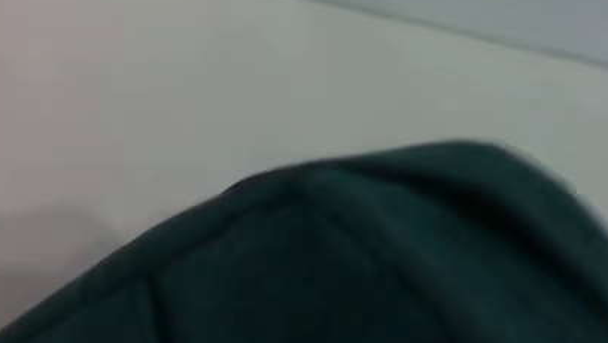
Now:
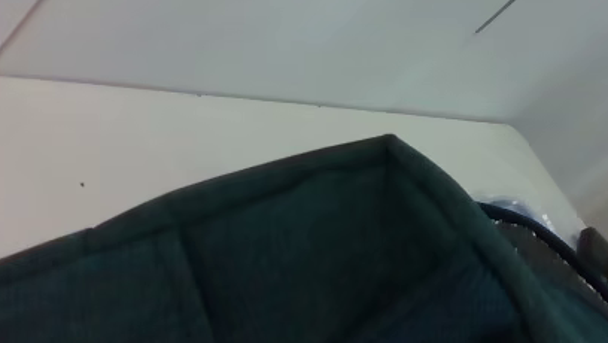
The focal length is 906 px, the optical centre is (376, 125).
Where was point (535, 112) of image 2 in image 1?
out of view
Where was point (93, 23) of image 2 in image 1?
out of view
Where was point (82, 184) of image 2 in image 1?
[287, 87]
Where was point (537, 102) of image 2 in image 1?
out of view
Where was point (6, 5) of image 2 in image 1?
out of view
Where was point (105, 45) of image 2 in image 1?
out of view
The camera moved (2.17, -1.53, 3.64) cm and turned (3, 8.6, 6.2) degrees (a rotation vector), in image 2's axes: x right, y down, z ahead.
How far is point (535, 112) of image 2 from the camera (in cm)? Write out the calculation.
Match in image 1: out of view, so can't triangulate
Estimated depth ≈ 96.4 cm
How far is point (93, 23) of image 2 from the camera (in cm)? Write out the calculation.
Match in image 1: out of view, so can't triangulate
Estimated depth ≈ 46.4 cm
